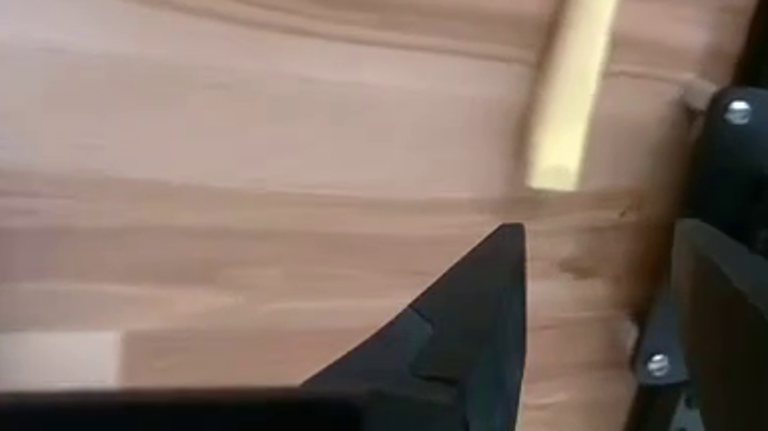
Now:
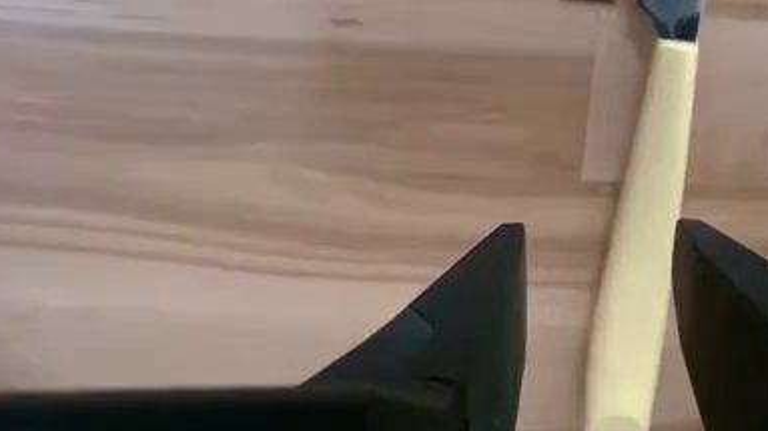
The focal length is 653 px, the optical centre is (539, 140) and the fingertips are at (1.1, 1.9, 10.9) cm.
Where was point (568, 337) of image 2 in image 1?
[511, 110]
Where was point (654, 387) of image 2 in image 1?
[582, 147]
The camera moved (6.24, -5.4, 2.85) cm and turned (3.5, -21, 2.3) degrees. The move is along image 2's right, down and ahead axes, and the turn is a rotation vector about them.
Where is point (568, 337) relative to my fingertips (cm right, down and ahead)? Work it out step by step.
In image 1: (511, 110)
Lens distortion: small
Corrected for the turn = (511, 110) rotated by (-3.5, 21, -2.3) degrees = (758, 146)
Shift in y = 146 - 337 = -191 px
Pixels from centre = 146 - 140 = 6 px
Depth = (focal length · move down - pixels from centre · move ahead) / shift = (653 · (-5.4) - 6 · 2.85) / (-191) = (-3526.2 - 17.1) / (-191) = -3543.3 / (-191) = 18.6 cm
Right of the camera = (x - centre x) · depth / focal length = (568 - 539) · 18.6 / 653 = 0.8 cm
Down from the camera = (y - centre y) · depth / focal length = (337 - 140) · 18.6 / 653 = 5.6 cm
Offset = (right, down, depth) - fingertips = (0.8, 5.6, 18.6) - (1.1, 1.9, 10.9) = (-0.3, 3.7, 7.7) cm
Between the fingers? no
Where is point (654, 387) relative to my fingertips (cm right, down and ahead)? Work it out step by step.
In image 1: (582, 147)
Lens distortion: small
Corrected for the turn = (582, 147) rotated by (-3.5, 21, -2.3) degrees = (842, 183)
Shift in y = 183 - 387 = -204 px
Pixels from centre = 183 - 140 = 43 px
Depth = (focal length · move down - pixels from centre · move ahead) / shift = (653 · (-5.4) - 43 · 2.85) / (-204) = (-3526.2 - 122.55) / (-204) = -3648.75 / (-204) = 17.9 cm
Right of the camera = (x - centre x) · depth / focal length = (654 - 539) · 17.9 / 653 = 3.2 cm
Down from the camera = (y - centre y) · depth / focal length = (387 - 140) · 17.9 / 653 = 6.8 cm
Offset = (right, down, depth) - fingertips = (3.2, 6.8, 17.9) - (1.1, 1.9, 10.9) = (2.1, 4.9, 7.0) cm
Between the fingers? no
